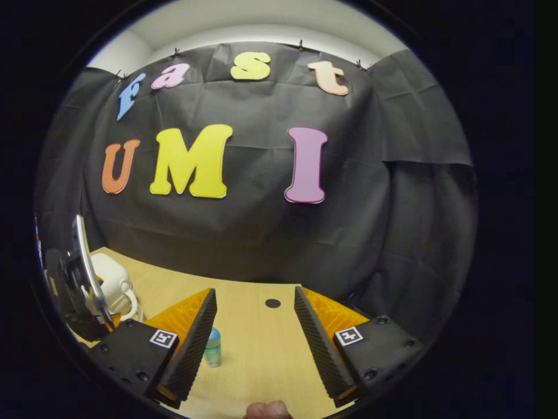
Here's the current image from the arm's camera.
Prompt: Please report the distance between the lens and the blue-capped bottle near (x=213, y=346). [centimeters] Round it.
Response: About 22 centimetres.

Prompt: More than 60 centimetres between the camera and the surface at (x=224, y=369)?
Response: No.

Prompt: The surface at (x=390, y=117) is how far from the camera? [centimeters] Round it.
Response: About 75 centimetres.

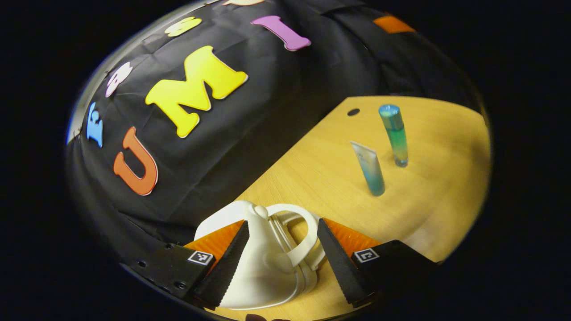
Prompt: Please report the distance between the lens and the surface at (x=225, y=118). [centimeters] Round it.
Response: About 44 centimetres.

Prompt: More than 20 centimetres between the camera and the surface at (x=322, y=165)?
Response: Yes.

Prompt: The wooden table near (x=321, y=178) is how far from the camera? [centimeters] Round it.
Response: About 34 centimetres.

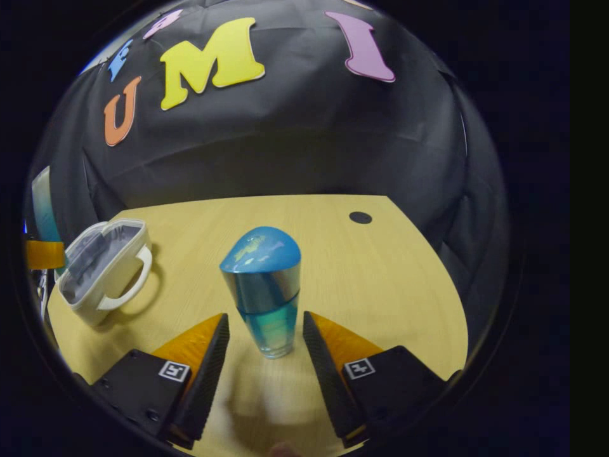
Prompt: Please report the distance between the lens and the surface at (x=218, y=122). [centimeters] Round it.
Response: About 49 centimetres.

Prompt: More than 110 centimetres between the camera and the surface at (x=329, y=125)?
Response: No.

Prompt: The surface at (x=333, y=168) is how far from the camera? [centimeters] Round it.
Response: About 59 centimetres.

